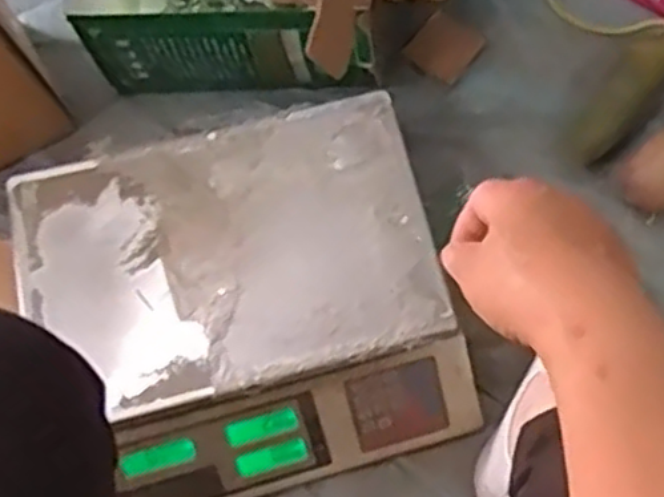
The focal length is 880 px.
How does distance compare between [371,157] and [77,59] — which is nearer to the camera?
[371,157]

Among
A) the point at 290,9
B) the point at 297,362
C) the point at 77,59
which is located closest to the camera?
the point at 297,362

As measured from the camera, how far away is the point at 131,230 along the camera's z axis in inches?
30.24

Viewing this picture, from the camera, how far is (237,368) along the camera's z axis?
2.353 feet

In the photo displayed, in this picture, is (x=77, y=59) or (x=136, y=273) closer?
(x=136, y=273)

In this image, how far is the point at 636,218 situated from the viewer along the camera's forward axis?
82.6 cm

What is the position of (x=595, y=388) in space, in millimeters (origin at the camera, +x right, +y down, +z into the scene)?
(94, 50, 308)

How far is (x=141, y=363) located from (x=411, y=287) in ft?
0.716

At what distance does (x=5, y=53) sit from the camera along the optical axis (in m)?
0.811

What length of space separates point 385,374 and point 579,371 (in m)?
0.428

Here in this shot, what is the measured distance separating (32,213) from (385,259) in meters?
0.297

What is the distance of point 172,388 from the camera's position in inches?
28.19

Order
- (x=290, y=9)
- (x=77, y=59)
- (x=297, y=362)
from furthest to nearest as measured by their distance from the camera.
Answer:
(x=77, y=59) > (x=290, y=9) > (x=297, y=362)

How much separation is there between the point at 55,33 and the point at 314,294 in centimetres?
48.9

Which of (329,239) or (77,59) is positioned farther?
(77,59)

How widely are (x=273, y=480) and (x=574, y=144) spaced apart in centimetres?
41.6

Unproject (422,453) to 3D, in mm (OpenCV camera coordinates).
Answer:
(80, 179, 770)

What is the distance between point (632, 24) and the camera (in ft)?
2.946

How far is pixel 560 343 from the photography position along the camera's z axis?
1.049 ft

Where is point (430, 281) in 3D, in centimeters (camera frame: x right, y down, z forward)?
(8.1, 2.6, 71.6)

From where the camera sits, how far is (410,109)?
89.5 centimetres

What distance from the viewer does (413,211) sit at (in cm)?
74.1

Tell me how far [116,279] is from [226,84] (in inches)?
9.84
